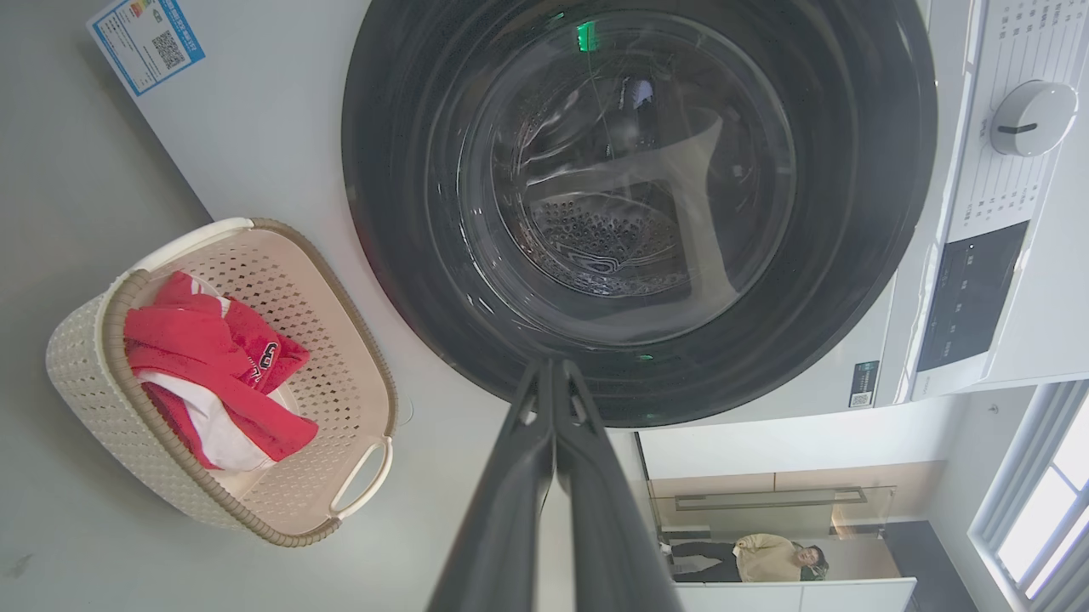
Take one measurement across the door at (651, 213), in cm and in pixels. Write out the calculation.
Real size ~ 43.5 cm
Opposite edges: (351, 213), (919, 213)
Size in the image = 919 - 351 = 568 px
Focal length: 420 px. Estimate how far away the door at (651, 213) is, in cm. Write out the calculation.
Depth = focal length * real size / size in the image = 420 * 43.5 / 568 = 32.2 cm
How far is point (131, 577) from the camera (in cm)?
32.5
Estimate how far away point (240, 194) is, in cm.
38.9
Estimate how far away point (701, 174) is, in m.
0.365
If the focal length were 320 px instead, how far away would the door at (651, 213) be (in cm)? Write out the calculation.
Depth = focal length * real size / size in the image = 320 * 43.5 / 568 = 24.5 cm
